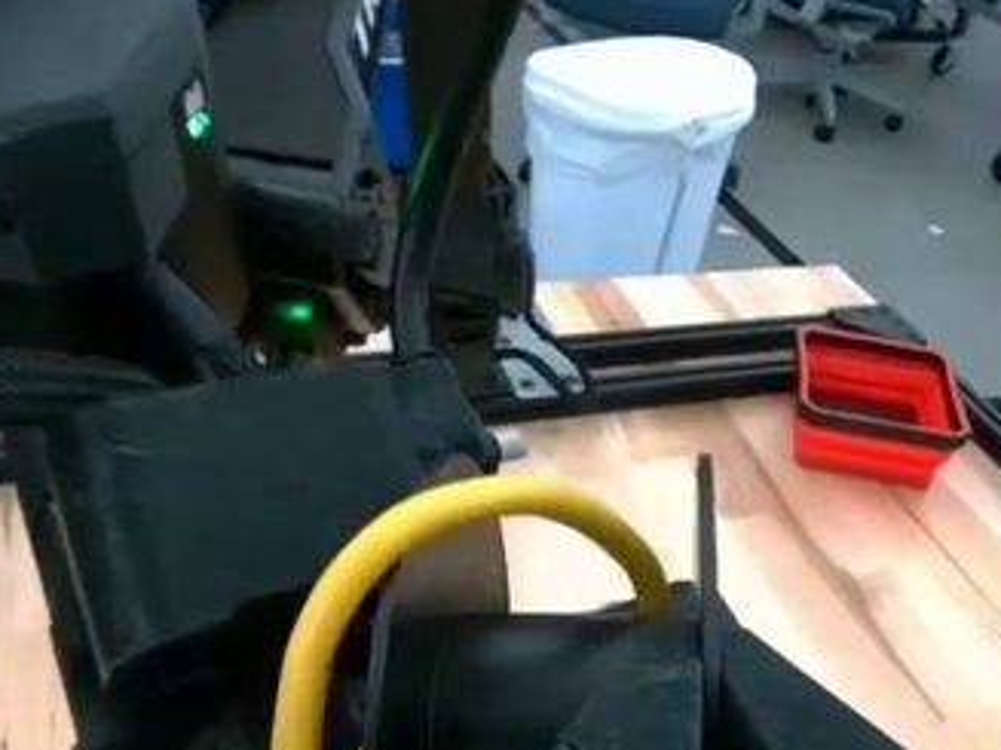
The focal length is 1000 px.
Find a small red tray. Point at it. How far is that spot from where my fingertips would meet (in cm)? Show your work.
Where the fingertips would meet: pixel (706, 664), depth ~ 10.9 cm
Small red tray: pixel (883, 408), depth ~ 71.6 cm
Ahead = object depth - fingertip depth = 71.6 - 10.9 = 60.7 cm
Right of the fingertips ~ 18.7 cm
Down from the fingertips ~ -8.1 cm
Distance = sqrt(ahead**2 + right**2 + down**2) = sqrt(60.7**2 + 18.7**2 + (-8.1)**2) = 64.0 cm
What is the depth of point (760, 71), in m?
3.67
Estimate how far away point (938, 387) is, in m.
0.70
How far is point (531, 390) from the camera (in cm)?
67.1
